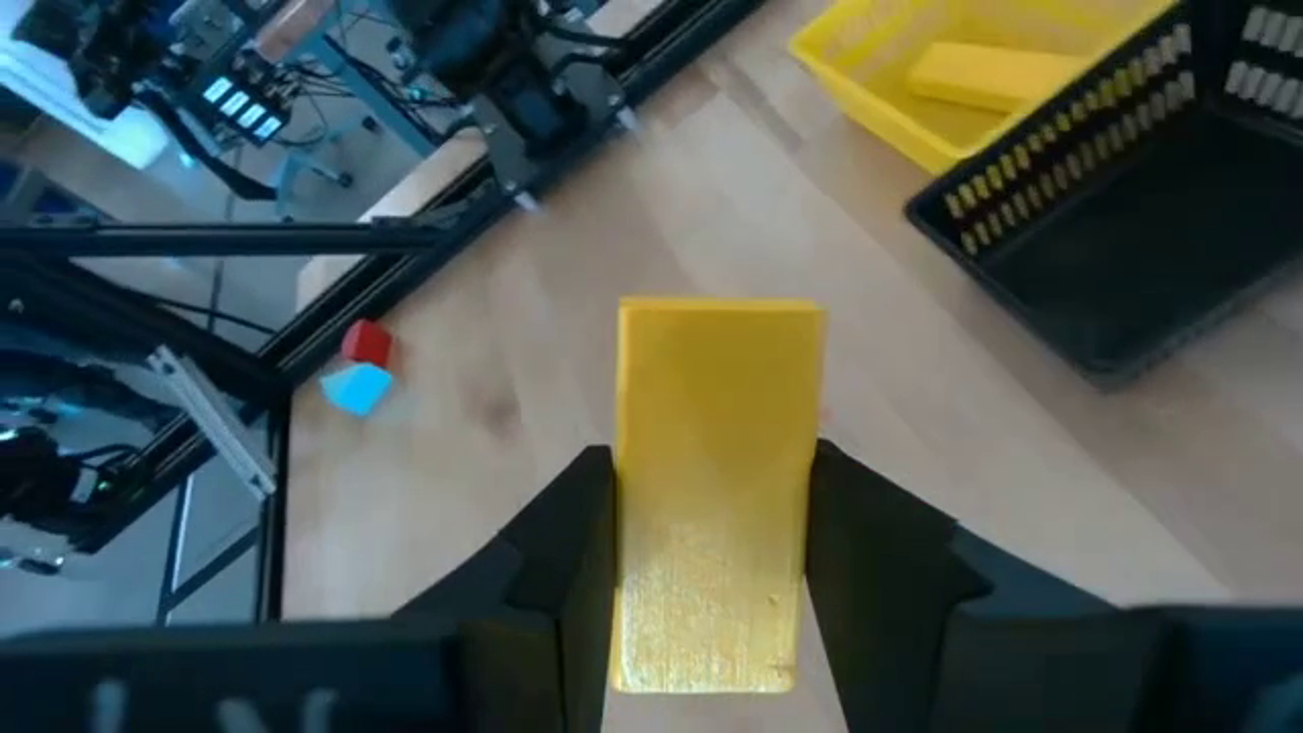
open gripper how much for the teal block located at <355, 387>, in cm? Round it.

Roughly 4cm

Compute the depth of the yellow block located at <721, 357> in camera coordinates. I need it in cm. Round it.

Roughly 9cm

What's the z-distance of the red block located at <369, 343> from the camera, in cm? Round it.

Roughly 54cm

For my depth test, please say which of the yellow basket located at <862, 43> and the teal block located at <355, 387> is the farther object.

The teal block

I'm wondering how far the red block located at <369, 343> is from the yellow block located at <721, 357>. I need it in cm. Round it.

Roughly 51cm

